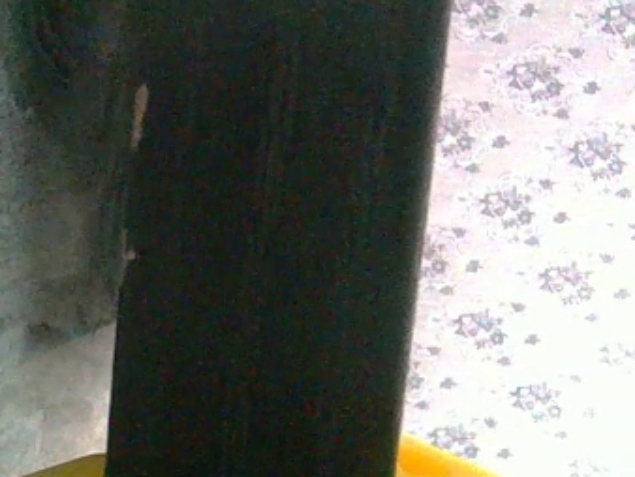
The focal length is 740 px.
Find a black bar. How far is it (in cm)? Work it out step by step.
Position in the image: (288, 10)
Edge pixels: (134, 188), (423, 222)
Size in pixels = √((423 − 134)² + (222 − 188)²) = 291 px
True size ≈ 2.3 cm
Distance = focal length × true size ÷ size in pixels = 740 × 2.3 ÷ 291 = 5.8 cm
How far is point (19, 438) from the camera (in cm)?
22.0
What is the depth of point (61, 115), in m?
0.206
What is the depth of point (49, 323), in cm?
22.8
